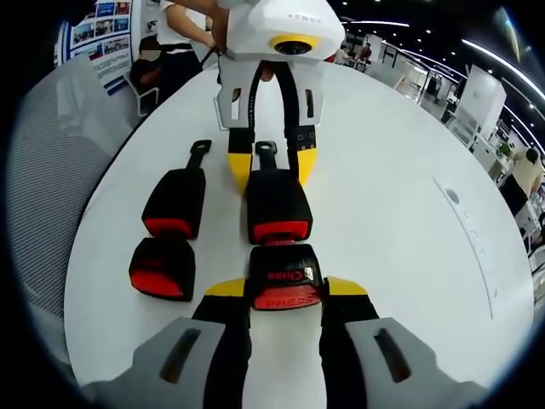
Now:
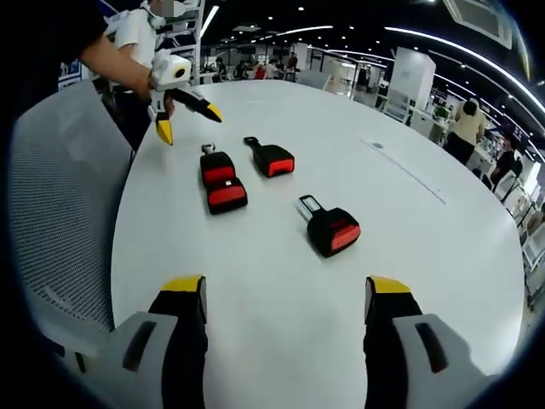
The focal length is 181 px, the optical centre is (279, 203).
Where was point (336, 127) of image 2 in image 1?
[408, 144]
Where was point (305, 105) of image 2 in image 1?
[371, 101]
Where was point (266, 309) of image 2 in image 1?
out of view
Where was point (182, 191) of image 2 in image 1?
[133, 224]
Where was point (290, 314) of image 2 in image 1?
out of view
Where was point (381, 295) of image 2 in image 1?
on the gripper
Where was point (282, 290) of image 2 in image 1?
out of view
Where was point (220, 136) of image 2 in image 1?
hidden
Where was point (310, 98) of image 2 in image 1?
[379, 94]
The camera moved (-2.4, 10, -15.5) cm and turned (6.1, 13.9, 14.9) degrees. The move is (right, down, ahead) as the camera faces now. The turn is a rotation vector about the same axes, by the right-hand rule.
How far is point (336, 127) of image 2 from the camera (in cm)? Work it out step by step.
Same point in image 1: (408, 144)
Lens distortion: too large to triangulate
Depth by eye ≈ 56.1 cm
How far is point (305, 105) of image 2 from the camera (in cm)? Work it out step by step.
Same point in image 1: (371, 101)
Lens distortion: too large to triangulate
Depth by eye ≈ 75.8 cm
